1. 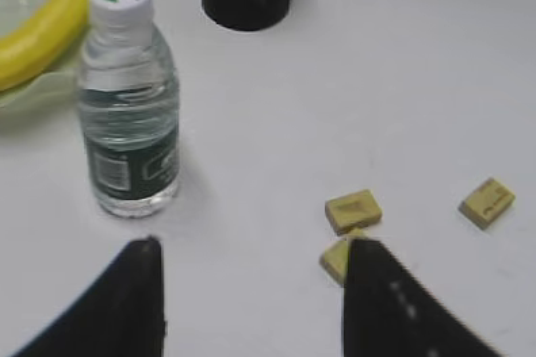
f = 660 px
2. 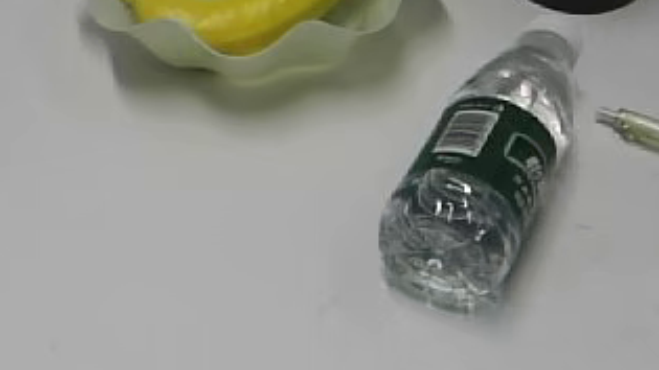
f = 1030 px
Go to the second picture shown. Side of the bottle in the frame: right.
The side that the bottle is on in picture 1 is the left.
